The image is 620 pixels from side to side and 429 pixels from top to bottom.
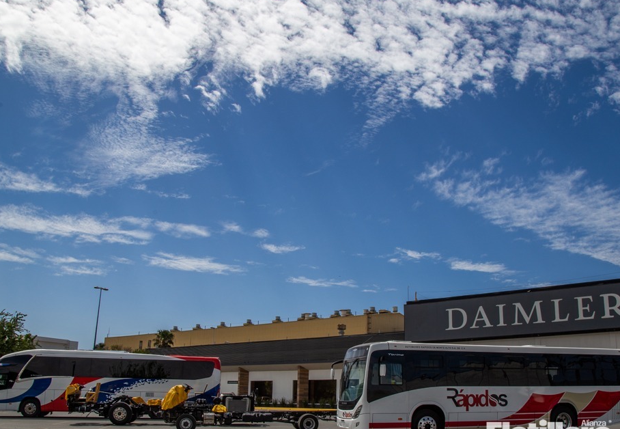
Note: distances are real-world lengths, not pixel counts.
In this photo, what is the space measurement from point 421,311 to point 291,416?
1950 centimetres

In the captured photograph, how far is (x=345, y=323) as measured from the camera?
60958 mm

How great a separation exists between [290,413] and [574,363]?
376 inches

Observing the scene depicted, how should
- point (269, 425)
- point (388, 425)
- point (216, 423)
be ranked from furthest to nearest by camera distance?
point (269, 425) > point (216, 423) > point (388, 425)

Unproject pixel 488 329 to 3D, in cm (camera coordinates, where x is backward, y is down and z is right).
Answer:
(-3456, 682, 1056)

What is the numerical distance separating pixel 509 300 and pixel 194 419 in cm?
2152

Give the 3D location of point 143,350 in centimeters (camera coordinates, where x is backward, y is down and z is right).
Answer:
(-5822, 1355, -1667)

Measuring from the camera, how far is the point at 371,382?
1668 cm

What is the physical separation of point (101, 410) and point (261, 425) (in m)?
6.51

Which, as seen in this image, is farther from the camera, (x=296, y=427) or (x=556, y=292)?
(x=556, y=292)

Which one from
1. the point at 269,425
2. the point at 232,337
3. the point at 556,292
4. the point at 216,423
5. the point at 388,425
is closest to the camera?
the point at 388,425

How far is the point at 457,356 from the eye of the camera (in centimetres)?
1774

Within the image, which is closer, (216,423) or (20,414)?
(216,423)

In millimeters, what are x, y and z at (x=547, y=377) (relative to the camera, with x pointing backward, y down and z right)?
(-18529, 5176, 7552)

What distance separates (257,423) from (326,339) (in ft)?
50.7

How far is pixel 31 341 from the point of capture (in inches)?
1697

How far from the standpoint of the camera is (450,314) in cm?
3650

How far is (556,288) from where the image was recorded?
32294 millimetres

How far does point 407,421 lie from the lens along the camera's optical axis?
1668 cm

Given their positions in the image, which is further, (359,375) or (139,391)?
(139,391)

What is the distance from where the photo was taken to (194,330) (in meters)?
75.3

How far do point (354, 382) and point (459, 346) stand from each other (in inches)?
137

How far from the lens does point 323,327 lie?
62911 millimetres
